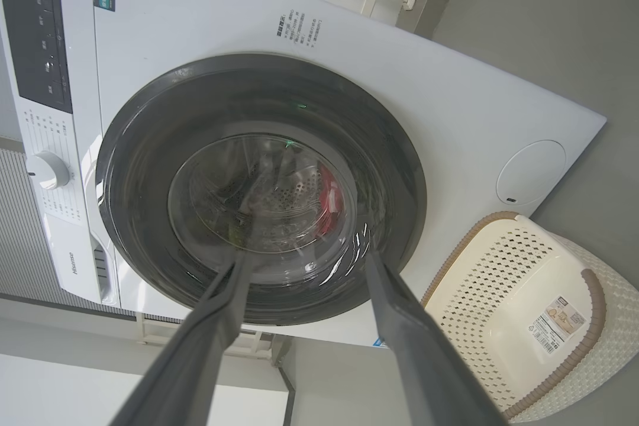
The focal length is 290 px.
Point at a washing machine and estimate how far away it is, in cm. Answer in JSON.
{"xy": [264, 128], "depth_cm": 34.8}
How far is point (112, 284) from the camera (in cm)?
51.5
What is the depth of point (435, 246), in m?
0.491
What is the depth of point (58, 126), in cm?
37.2
